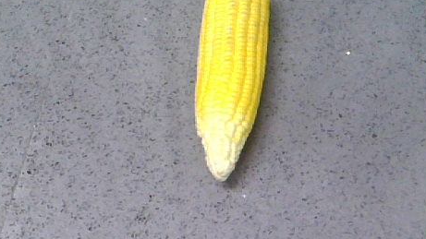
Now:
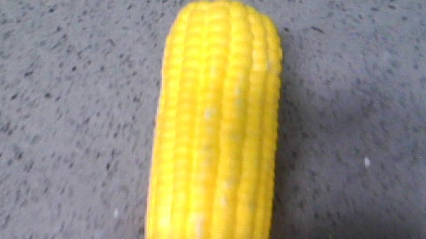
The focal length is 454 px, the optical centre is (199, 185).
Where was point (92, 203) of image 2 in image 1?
[164, 68]
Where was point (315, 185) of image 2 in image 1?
[293, 61]
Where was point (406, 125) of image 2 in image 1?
[344, 36]
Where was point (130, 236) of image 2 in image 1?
[185, 83]
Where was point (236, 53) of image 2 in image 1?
out of view
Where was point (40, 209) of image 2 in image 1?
[133, 70]
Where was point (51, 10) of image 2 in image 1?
out of view
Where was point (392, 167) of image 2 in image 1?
[337, 54]
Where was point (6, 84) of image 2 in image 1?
[117, 19]
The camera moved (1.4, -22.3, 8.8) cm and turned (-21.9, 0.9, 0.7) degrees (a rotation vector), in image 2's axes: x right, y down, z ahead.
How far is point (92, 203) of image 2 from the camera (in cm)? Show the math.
In image 1: (164, 68)
Lens distortion: small
With the camera's turn undone = (164, 68) rotated by (21.9, -0.9, -0.7) degrees = (146, -149)
Shift in y = -149 - 203 = -352 px
Pixels from centre = -149 - 185 = -334 px
Depth = (focal length × move down - pixels from centre × move ahead) / shift = (454 × (-22.3) - (-334) × 8.8) / (-352) = (-10124.2 - (-2939.2)) / (-352) = -7185 / (-352) = 20.4 cm
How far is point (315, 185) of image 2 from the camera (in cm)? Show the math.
In image 1: (293, 61)
Lens distortion: small
With the camera's turn undone = (293, 61) rotated by (21.9, -0.9, -0.7) degrees = (301, -160)
Shift in y = -160 - 185 = -345 px
Pixels from centre = -160 - 185 = -345 px
Depth = (focal length × move down - pixels from centre × move ahead) / shift = (454 × (-22.3) - (-345) × 8.8) / (-345) = (-10124.2 - (-3036)) / (-345) = -7088.2 / (-345) = 20.5 cm
